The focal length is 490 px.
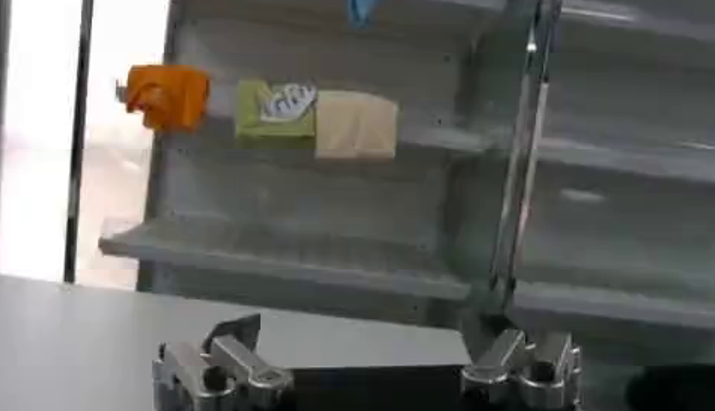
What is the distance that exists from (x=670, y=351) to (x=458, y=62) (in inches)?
46.48

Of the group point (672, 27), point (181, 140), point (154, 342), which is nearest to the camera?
point (154, 342)

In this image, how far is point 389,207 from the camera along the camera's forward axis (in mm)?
1555

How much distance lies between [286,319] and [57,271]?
151.0 centimetres

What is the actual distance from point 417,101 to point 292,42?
42.8 centimetres

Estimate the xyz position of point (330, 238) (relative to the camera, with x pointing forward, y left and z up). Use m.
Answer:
(1.499, 0.084, -0.101)

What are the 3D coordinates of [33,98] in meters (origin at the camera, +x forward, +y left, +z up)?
(1.697, 1.139, 0.376)

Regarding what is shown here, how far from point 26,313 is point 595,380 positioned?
1.616 m

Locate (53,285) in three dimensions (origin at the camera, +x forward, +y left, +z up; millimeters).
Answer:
(610, 387, -101)

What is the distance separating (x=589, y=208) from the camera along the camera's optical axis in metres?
1.588

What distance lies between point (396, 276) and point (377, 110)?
1.311ft

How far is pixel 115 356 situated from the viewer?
448mm

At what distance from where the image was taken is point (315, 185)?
153.3 centimetres

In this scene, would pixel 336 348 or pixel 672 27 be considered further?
pixel 672 27

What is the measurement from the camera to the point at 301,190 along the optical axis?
1.532 metres

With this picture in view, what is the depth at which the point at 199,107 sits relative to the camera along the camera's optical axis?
112.2cm

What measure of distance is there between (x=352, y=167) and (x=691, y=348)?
4.205ft

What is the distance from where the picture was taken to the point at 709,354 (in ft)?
5.436

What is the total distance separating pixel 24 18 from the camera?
167.3 centimetres

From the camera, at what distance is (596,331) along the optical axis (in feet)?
5.181

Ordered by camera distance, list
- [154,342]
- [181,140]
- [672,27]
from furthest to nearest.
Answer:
1. [181,140]
2. [672,27]
3. [154,342]

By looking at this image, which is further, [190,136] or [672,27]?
[190,136]

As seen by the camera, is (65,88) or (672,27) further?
(65,88)
